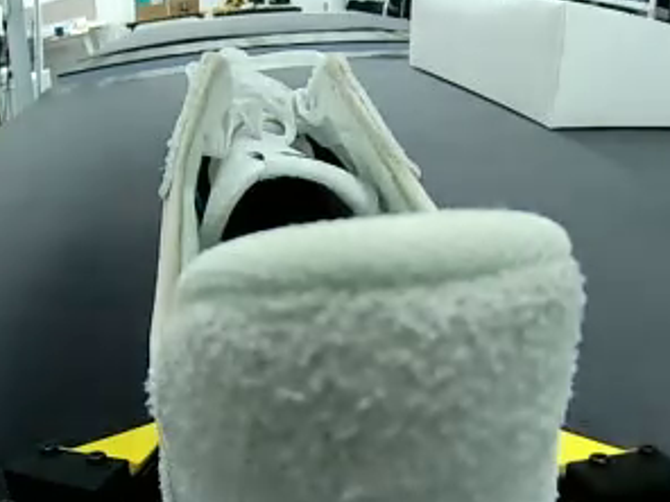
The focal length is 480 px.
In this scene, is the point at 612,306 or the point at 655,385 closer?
the point at 655,385

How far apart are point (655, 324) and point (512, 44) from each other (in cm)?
40.5

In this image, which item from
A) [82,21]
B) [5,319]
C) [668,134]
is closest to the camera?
[5,319]

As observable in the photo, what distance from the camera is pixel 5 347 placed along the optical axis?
18.6 centimetres

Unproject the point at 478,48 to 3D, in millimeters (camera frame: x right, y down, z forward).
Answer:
(184, -262, 556)

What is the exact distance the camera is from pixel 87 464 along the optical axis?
0.240 ft

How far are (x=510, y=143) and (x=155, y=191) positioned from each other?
0.314 meters

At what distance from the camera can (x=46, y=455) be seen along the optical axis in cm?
7.2

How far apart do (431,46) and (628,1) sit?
120.84 inches

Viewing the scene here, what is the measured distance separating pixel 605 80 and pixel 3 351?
579 mm

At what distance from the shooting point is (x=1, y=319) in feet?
0.666

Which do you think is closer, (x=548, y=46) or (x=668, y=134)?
(x=548, y=46)

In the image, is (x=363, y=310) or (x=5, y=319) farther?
(x=5, y=319)

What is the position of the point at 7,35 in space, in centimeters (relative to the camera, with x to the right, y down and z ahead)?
(-137.0, -89.6, 148.7)

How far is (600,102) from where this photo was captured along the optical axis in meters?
0.461

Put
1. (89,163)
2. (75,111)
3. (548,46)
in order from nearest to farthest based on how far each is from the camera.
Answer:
1. (89,163)
2. (548,46)
3. (75,111)

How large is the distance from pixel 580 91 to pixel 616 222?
0.772ft

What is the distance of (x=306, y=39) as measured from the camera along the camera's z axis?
1205mm

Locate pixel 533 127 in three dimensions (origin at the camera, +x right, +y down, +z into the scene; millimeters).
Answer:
(210, -132, 464)

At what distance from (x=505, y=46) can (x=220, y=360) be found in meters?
0.558

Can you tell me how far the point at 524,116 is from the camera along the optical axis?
0.501m

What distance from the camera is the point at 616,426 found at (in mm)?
148

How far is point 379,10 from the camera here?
11.523ft
